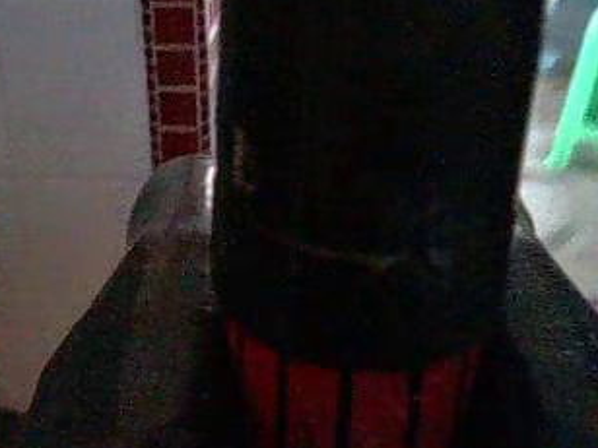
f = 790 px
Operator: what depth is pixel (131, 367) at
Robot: Roughly 2.4 in.
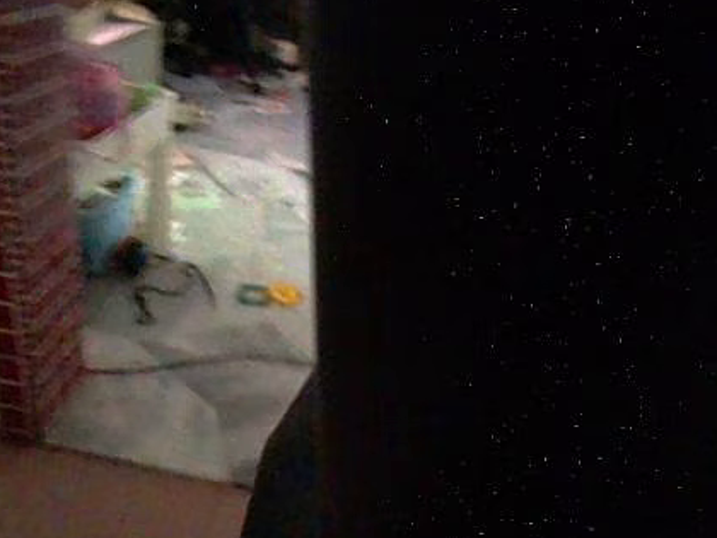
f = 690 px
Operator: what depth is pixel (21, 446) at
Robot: Roughly 42.0 in.
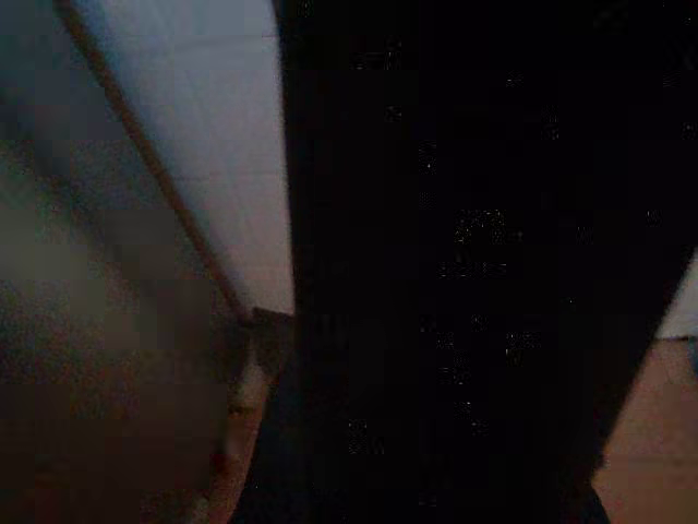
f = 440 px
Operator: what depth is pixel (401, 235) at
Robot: Roughly 2.1 in.
